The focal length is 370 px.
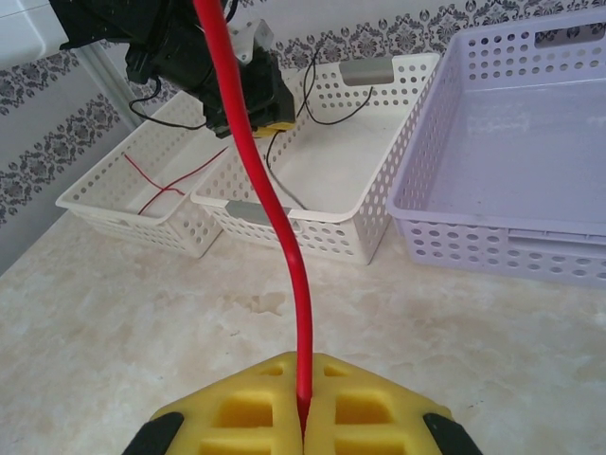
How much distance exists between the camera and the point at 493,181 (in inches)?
15.48

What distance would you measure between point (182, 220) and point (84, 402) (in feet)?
0.695

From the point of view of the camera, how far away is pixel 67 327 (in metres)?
0.464

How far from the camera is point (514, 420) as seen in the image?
0.248 m

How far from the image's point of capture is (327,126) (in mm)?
580

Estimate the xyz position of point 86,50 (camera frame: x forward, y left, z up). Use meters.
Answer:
(0.759, 0.447, 0.372)

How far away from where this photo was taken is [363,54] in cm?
59.0

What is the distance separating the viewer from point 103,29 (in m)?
0.265

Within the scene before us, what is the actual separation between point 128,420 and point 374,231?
0.964 ft

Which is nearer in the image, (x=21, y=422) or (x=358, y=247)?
(x=358, y=247)

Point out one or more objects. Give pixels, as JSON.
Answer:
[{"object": "red cable", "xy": [284, 237]}]

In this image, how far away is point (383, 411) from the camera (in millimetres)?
70

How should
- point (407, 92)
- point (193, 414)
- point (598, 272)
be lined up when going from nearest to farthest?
point (193, 414) < point (598, 272) < point (407, 92)

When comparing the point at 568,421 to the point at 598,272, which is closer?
the point at 568,421

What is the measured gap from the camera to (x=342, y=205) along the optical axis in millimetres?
447

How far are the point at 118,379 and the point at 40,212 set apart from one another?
0.499m

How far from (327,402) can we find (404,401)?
0.014 meters

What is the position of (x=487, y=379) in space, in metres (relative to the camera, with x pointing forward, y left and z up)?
(0.270, -0.134, -0.108)
